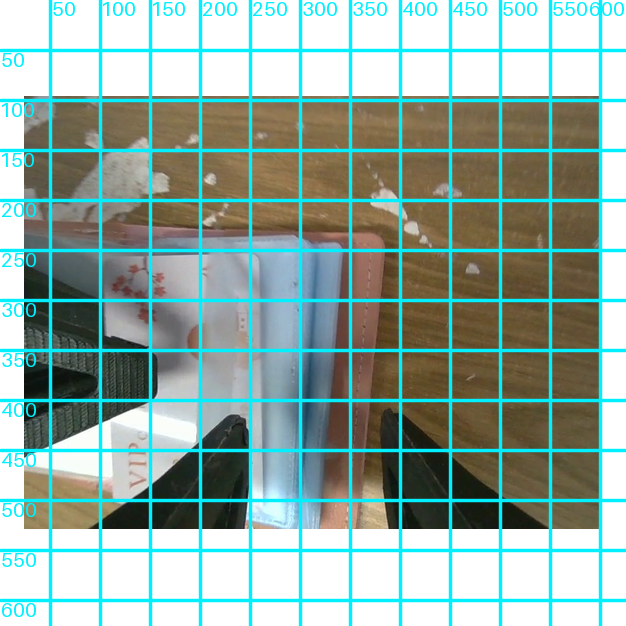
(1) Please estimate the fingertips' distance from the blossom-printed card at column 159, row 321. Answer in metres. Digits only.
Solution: 0.064
